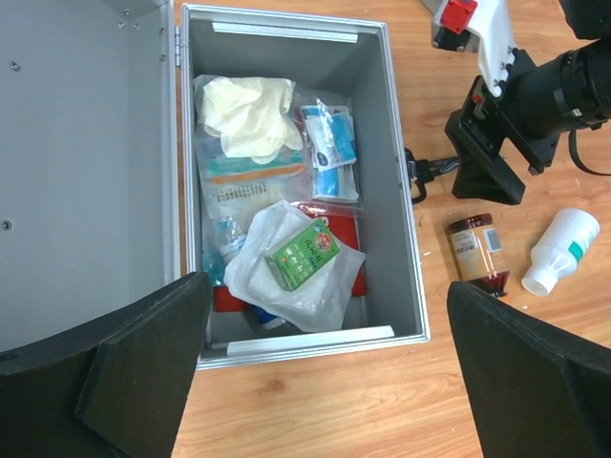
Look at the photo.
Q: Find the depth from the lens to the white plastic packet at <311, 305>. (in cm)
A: 33.3 cm, roughly.
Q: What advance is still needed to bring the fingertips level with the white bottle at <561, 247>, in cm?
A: The white bottle at <561, 247>: 18.2 cm.
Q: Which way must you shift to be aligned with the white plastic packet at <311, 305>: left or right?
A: Confirmed: left.
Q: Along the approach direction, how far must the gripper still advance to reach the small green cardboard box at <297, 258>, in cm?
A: About 11.0 cm, forward only.
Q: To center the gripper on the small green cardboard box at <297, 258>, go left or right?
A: Confirmed: left.
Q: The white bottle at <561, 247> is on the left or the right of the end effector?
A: Right, I think.
